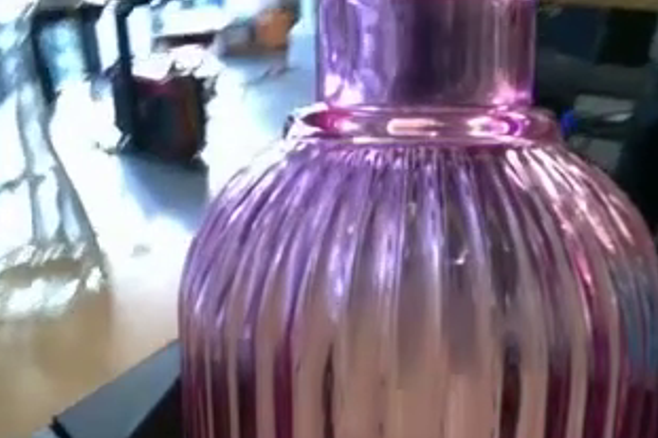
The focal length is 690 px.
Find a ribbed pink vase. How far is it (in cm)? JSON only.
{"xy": [426, 297], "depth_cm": 6.4}
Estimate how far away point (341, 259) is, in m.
0.067
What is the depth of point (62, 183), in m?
0.304
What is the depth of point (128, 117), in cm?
321.0
